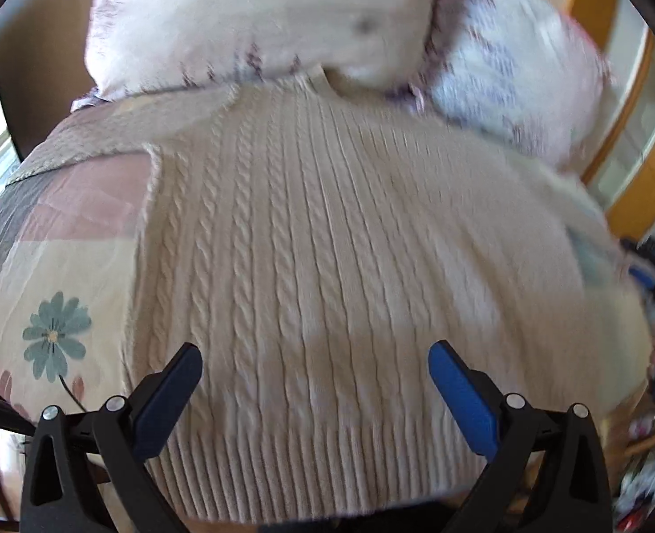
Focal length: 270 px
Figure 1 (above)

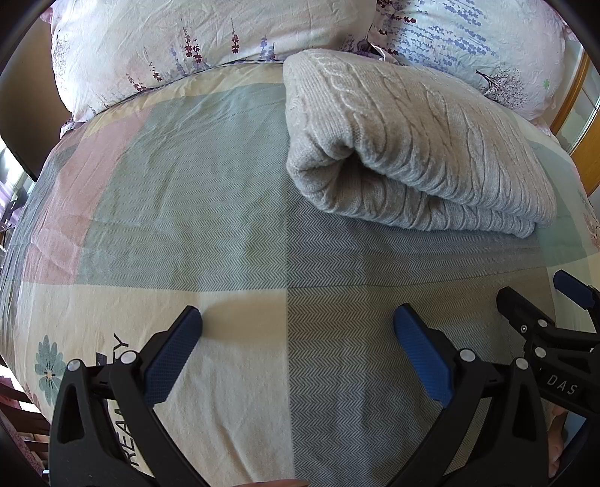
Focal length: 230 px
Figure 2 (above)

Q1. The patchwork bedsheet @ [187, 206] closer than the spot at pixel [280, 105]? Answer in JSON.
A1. {"answer": true}

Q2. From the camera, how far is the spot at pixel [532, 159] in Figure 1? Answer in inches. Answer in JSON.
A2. {"answer_in": 15.5}

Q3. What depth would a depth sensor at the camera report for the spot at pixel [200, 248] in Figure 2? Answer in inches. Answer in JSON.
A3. {"answer_in": 5.2}

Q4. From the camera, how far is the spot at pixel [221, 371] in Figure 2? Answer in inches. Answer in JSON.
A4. {"answer_in": 3.9}

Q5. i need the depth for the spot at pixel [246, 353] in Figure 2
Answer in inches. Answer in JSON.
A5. {"answer_in": 4.1}

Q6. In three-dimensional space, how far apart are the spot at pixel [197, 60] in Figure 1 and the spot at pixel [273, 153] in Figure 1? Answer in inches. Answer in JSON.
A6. {"answer_in": 8.7}

